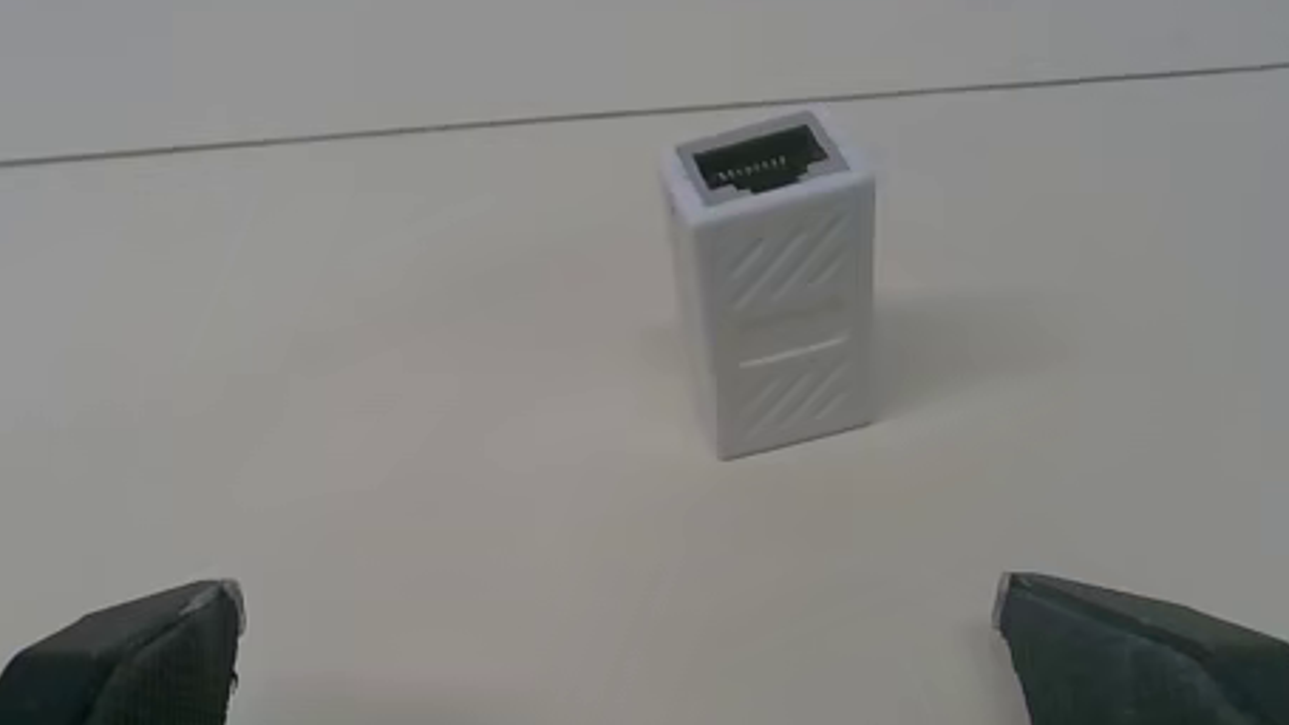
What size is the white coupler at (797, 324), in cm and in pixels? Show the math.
Actual size ~ 4.1 cm
Endpoints: (757, 123), (820, 437)
Apparent size = sqrt((820 - 757)**2 + (437 - 123)**2) = 320 px
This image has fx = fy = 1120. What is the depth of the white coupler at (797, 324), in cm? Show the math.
Distance from the camera = focal length * actual size / apparent size = 1120 * 4.1 / 320 = 14.3 cm
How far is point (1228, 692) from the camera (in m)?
0.069
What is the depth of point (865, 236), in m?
0.129
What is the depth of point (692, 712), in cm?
12.1
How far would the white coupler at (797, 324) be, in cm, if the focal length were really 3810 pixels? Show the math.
Distance from the camera = focal length * actual size / apparent size = 3810 * 4.1 / 320 = 48.8 cm
